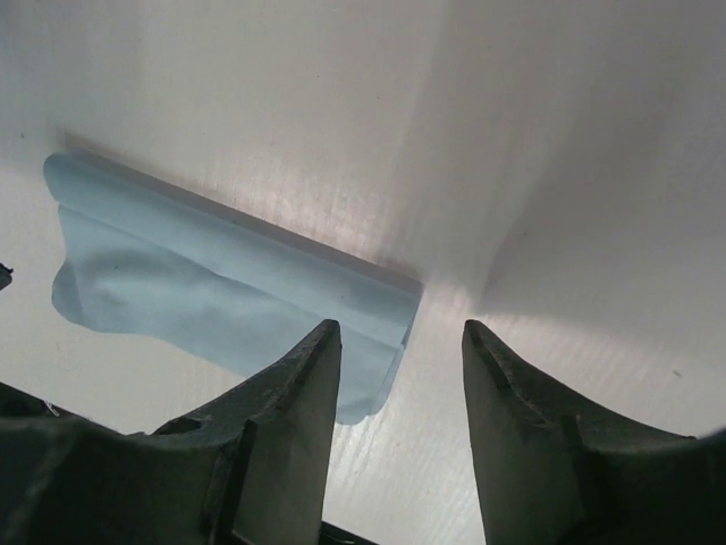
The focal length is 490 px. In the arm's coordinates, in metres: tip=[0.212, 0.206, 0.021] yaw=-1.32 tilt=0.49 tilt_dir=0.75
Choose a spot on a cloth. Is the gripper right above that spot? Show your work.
Cloth: pixel (205, 279)
Going straight down, the gripper lands at: (412, 304)
Offset right in the image: about -0.079 m
Offset up in the image: about -0.001 m
Image right, in the arm's axes = (cos(yaw), sin(yaw)) = (cos(-1.32), sin(-1.32)) = (0.248, -0.969)
Image up, in the arm's axes = (-sin(yaw), cos(yaw)) = (0.969, 0.248)
Move = offset right * image right + offset up * image up = -0.079 * (0.248, -0.969) + (-0.001) * (0.969, 0.248) = (-0.021, 0.076) m
Goal = tip + move = (0.212, 0.206) + (-0.021, 0.076) = (0.191, 0.282) m
Distance to move = sqrt((-0.021)^2 + 0.076^2) = 0.079 m
Lined up (within 0.02 m)? 0.079 >= 0.02, so no
